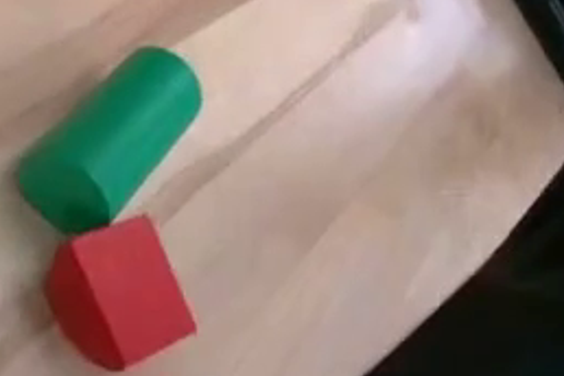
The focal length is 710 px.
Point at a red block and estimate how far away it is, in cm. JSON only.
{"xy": [116, 298], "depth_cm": 19.4}
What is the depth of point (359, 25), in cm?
35.9
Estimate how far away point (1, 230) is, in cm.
19.7
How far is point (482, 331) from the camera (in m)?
0.092
